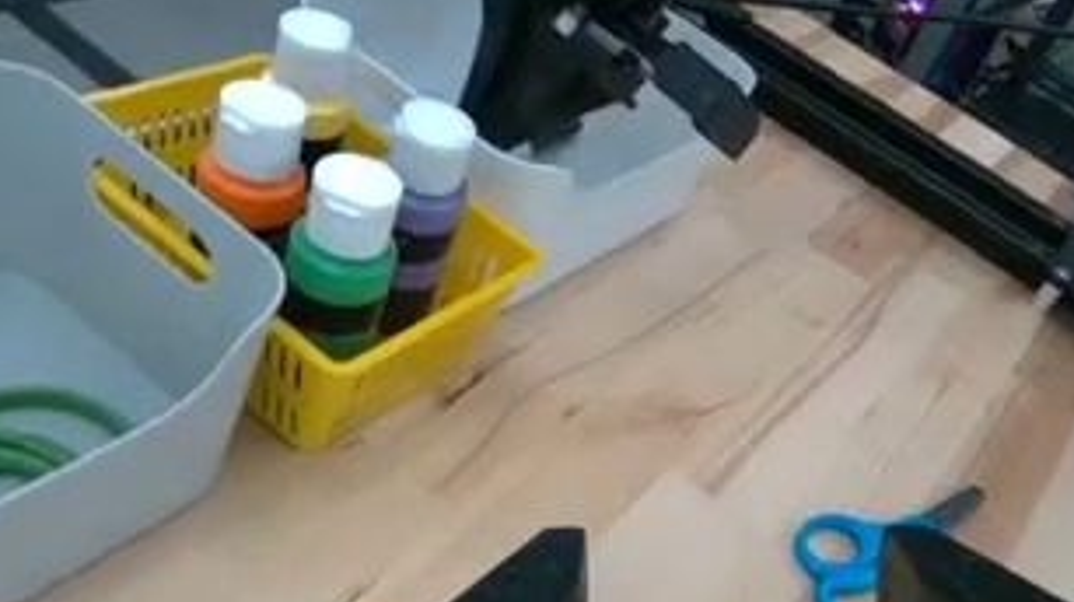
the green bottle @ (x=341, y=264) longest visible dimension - 6.2 centimetres.
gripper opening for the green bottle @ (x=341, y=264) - 3.2 centimetres.
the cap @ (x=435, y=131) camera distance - 38.0 centimetres.
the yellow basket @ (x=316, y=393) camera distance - 36.2 centimetres.
